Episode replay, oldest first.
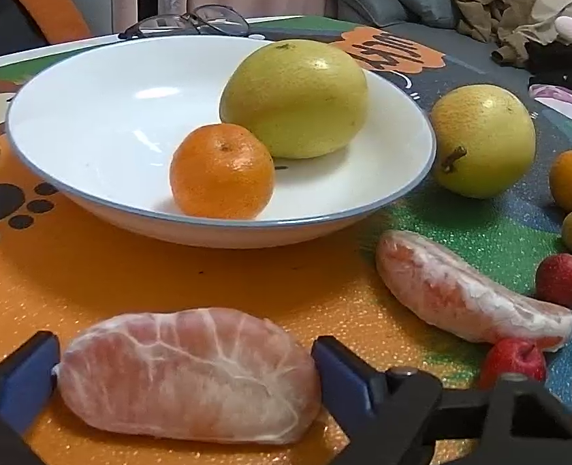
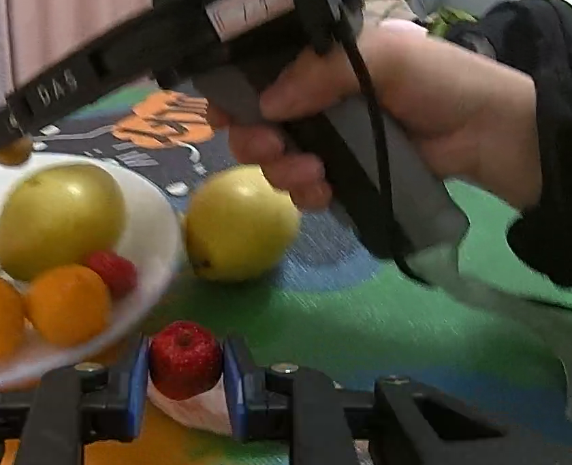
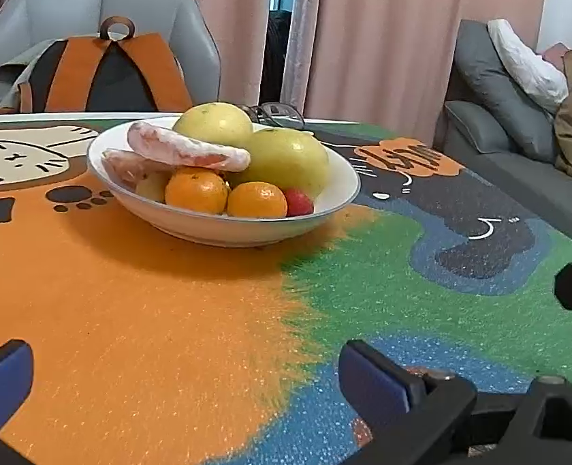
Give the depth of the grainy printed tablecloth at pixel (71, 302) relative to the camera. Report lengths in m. 0.255 m
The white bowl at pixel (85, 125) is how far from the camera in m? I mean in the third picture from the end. 0.242 m
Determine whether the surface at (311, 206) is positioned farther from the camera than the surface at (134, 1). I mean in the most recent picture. no
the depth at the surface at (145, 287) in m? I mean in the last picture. 0.282 m
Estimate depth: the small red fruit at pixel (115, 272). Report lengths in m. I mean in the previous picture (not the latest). 0.237 m
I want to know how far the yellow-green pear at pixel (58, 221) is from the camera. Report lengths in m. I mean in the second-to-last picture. 0.231 m
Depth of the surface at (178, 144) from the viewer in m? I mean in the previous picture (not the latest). 0.447 m
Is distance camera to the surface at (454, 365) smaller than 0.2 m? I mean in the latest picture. no
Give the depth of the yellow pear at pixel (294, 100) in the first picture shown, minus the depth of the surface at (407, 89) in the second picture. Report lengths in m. 0.036 m
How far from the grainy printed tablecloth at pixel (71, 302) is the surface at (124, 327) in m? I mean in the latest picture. 0.035 m
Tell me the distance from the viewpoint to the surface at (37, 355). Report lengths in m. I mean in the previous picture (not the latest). 0.201 m
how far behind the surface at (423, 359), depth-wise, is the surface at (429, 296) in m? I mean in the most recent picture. 0.060 m
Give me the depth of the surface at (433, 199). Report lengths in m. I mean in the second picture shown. 0.207 m
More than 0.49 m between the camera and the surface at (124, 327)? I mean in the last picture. no
